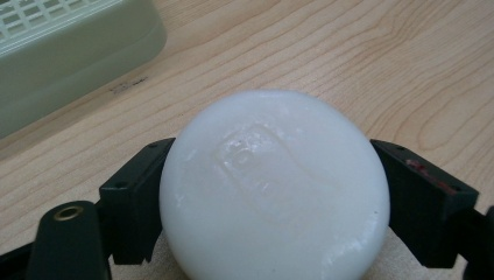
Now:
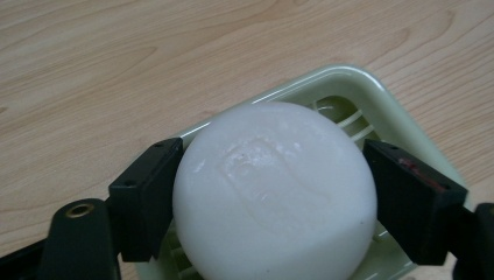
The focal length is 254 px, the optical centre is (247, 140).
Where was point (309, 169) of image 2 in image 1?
moved
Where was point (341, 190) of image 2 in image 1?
moved
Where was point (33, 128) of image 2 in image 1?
out of view
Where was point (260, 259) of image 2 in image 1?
moved
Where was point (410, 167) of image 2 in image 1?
on the gripper
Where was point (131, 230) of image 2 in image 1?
on the gripper
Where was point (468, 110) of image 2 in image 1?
out of view
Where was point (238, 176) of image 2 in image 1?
moved
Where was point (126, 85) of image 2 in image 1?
out of view
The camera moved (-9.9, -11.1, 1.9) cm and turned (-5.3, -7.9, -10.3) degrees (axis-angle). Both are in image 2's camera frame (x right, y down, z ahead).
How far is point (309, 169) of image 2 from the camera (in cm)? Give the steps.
Match in image 1: it moved, so can't triangulate
Depth by eye ≈ 6.7 cm
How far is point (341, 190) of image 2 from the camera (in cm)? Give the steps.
Match in image 1: it moved, so can't triangulate
Depth by eye ≈ 6.6 cm
